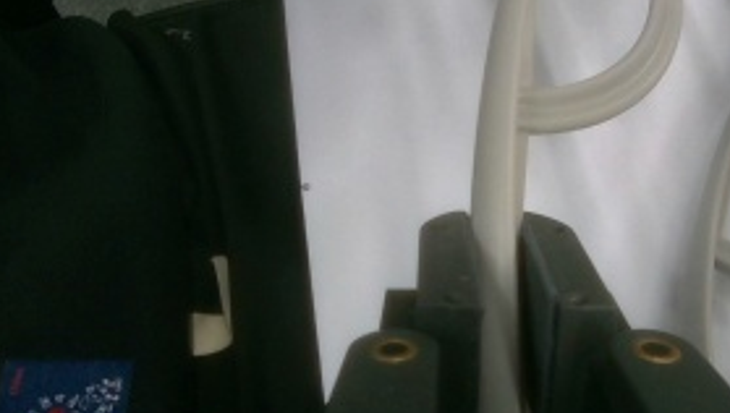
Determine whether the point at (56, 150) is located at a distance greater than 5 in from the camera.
yes
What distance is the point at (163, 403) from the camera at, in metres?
0.246
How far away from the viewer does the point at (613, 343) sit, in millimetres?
69
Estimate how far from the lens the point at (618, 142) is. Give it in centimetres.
20.1
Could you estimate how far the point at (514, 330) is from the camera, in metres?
0.088
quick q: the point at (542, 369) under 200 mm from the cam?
yes
